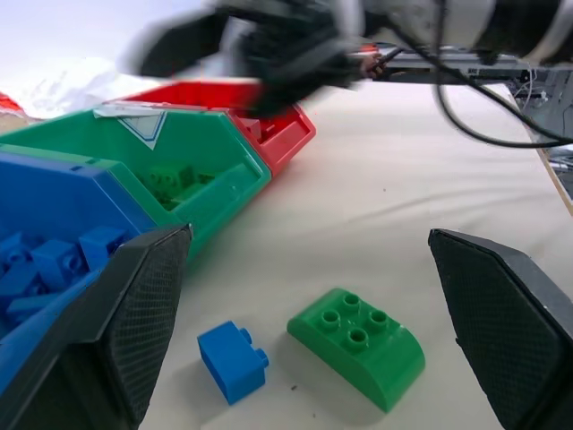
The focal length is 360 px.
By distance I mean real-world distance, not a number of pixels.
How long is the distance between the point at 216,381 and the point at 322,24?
0.193 metres

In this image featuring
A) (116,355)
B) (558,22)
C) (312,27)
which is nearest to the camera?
(116,355)

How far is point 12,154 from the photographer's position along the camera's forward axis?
0.200m

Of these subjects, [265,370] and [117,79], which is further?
[117,79]

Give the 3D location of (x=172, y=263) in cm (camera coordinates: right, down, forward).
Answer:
(-2.8, 1.1, 8.6)

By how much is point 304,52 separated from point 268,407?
17.2cm

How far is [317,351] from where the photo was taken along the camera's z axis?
6.65 inches

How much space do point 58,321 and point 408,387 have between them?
14.4 centimetres

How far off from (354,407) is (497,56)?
0.288 m

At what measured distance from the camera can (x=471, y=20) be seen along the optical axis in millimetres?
250

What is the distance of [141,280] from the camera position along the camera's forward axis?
0.222 ft

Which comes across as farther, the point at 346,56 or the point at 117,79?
the point at 117,79

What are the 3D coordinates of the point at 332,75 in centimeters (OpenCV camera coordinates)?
(2.5, -7.4, 18.3)

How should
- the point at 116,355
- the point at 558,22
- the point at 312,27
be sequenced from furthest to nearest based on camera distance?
the point at 558,22
the point at 312,27
the point at 116,355

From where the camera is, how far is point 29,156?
7.70 inches

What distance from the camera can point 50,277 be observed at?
193 millimetres

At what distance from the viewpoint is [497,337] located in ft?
0.232

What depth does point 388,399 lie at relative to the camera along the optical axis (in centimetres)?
14.3

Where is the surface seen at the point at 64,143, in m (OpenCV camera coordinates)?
(-0.177, -0.059, 0.278)

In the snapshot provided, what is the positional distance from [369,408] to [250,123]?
0.795ft

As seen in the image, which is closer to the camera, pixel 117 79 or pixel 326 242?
pixel 326 242

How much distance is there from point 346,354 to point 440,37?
0.765 feet

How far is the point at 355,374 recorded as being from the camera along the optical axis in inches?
5.98
